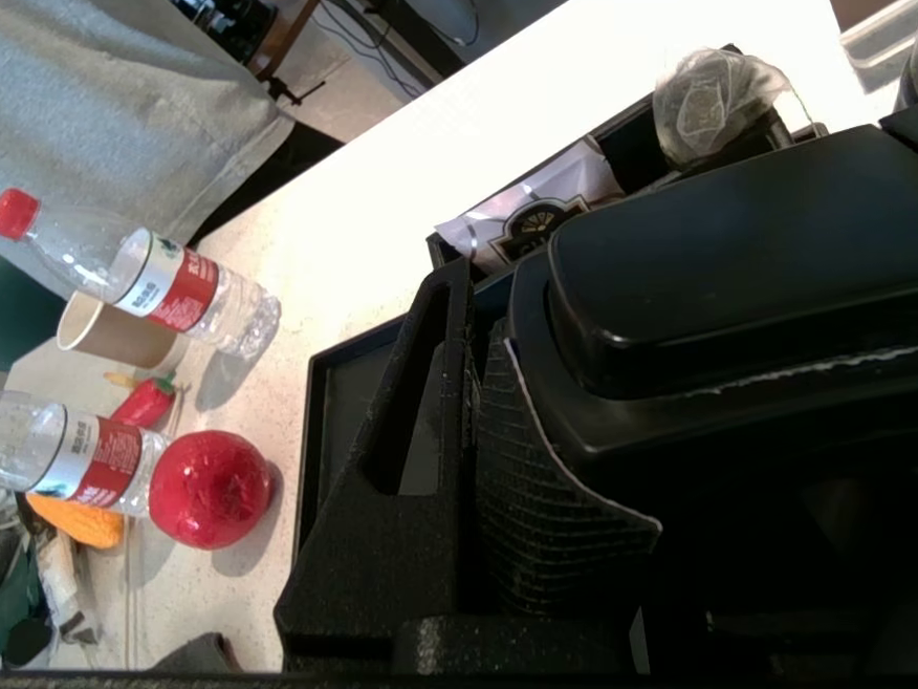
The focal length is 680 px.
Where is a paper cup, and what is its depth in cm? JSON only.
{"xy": [100, 330], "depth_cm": 59.6}
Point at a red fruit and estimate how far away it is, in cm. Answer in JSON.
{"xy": [212, 475], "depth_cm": 44.1}
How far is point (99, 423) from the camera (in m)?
0.493
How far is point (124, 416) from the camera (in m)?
0.602
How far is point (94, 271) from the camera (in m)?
0.481
